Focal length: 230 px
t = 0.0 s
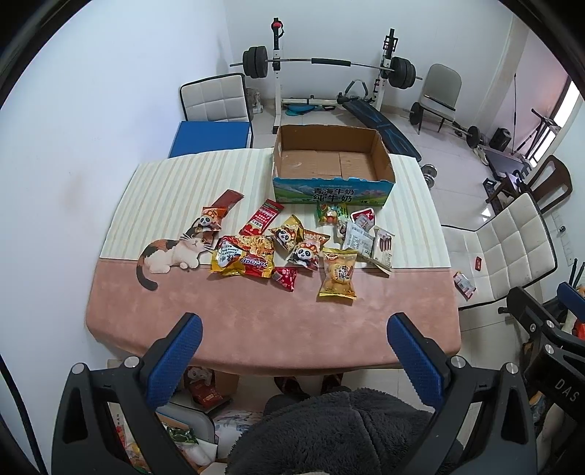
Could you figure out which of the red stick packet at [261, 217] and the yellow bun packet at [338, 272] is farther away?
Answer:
the red stick packet
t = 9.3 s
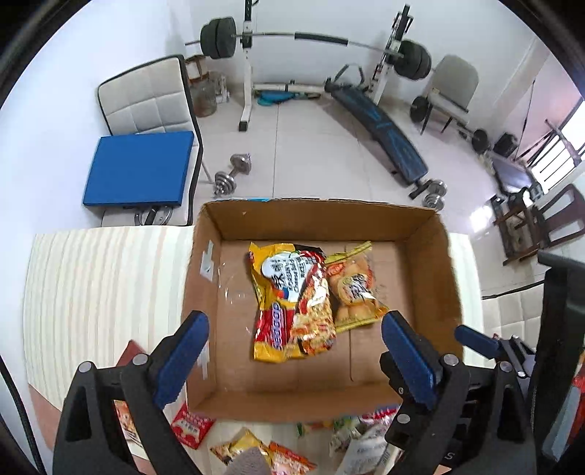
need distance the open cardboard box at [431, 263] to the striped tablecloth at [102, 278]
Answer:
~24.0 inches
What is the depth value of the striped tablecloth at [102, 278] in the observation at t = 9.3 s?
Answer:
~13.1 inches
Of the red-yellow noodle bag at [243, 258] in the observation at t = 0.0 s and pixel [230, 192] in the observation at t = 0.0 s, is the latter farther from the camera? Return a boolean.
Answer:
true
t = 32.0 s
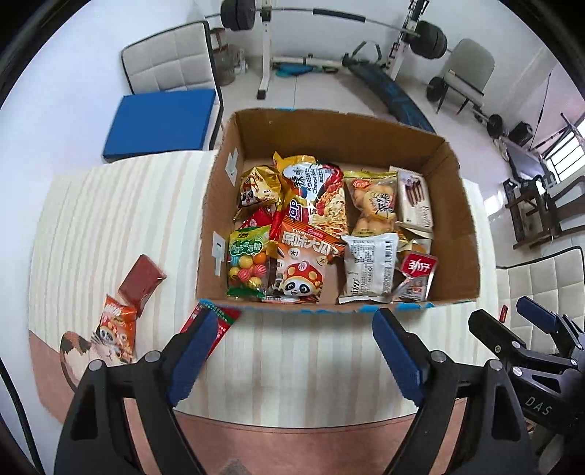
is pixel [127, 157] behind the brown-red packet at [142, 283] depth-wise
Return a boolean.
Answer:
true
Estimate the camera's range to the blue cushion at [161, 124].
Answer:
~25.1 inches
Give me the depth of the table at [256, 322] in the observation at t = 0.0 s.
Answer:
~20.8 inches
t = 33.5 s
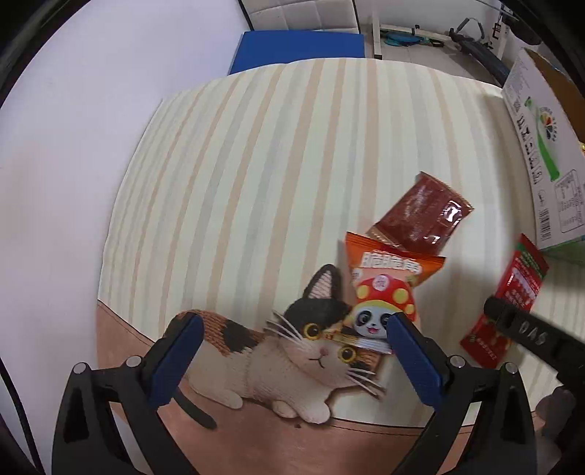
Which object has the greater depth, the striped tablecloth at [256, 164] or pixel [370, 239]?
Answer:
the striped tablecloth at [256, 164]
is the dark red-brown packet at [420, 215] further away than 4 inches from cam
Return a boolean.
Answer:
true
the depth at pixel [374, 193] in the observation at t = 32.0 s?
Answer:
~12.2 inches
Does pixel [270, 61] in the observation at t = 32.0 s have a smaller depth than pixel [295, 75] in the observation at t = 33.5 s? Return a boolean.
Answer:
false
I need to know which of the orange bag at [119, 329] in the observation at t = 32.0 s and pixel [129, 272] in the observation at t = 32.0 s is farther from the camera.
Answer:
pixel [129, 272] in the observation at t = 32.0 s
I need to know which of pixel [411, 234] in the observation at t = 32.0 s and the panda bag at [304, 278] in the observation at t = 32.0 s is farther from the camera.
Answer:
pixel [411, 234] in the observation at t = 32.0 s
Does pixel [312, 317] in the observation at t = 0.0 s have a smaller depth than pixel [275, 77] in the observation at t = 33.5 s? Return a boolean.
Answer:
false
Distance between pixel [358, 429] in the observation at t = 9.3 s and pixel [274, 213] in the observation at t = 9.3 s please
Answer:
~15.3 inches
